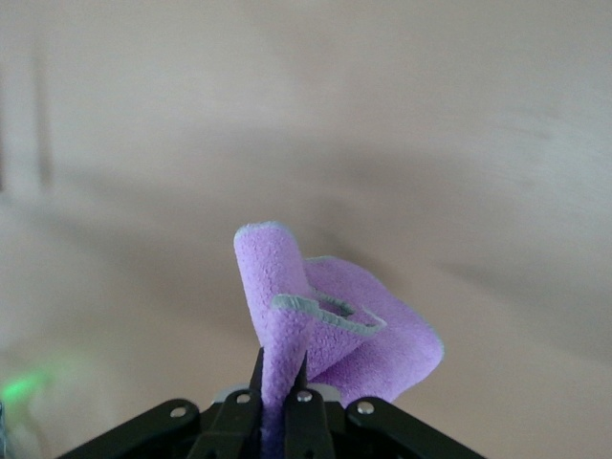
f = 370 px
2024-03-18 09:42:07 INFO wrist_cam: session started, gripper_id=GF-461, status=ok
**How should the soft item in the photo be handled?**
Keep a firm grip on the fabric and lift it clear so it doesn't drag or snag.

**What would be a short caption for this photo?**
Gripper holding a purple cloth

**distance from camera to the towel seen at (330,330)?**
roughly 0.153 m

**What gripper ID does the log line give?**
The gripper ID in the log is GF-461.

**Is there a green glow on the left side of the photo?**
Yes, near the lower left.

